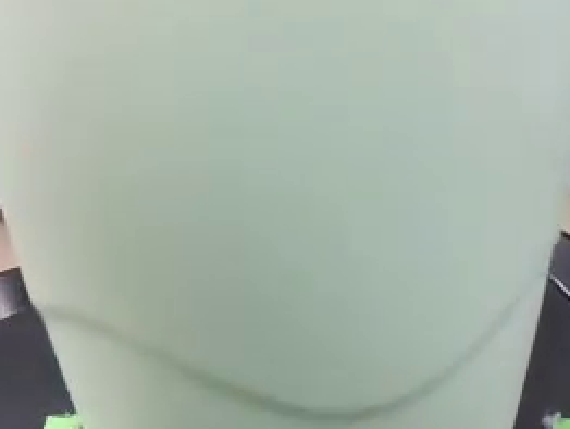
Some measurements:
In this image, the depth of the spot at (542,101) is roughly 0.077 m.
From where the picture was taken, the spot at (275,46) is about 0.062 m away.
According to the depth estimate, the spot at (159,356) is 0.085 m from the camera.
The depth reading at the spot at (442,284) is 0.081 m.
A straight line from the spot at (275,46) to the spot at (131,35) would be 0.012 m long.
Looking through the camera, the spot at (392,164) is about 0.071 m away.
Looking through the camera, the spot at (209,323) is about 0.081 m away.
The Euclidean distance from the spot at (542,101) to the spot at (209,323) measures 0.041 m.
